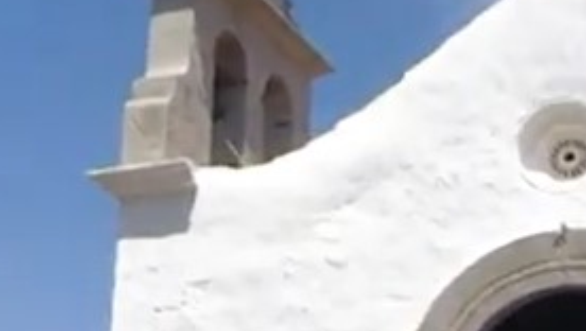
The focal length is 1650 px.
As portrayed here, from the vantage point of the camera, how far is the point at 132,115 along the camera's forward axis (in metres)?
11.2

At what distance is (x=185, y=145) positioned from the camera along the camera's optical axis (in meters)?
11.1

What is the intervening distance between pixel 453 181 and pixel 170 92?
2160 millimetres

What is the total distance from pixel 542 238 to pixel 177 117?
2714 mm

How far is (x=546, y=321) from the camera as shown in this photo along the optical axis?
477 inches

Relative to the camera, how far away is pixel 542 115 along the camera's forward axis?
10105mm

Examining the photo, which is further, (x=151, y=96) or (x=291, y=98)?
(x=291, y=98)

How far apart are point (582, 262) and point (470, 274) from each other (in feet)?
2.27

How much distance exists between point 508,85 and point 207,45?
96.0 inches

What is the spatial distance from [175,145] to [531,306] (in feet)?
8.49

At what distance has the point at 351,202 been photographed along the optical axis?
10.4m

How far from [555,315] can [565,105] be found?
243cm

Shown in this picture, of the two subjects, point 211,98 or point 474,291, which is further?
point 211,98

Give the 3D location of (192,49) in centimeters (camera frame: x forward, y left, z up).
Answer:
(1144, 70, 80)

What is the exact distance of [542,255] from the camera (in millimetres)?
9819

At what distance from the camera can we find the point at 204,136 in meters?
11.4

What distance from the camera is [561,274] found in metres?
9.75

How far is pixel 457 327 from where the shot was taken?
9.89m

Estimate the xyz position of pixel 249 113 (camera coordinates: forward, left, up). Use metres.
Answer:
(12.49, 0.33, 0.39)

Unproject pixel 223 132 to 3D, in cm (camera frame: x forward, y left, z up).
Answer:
(1245, 52, 25)
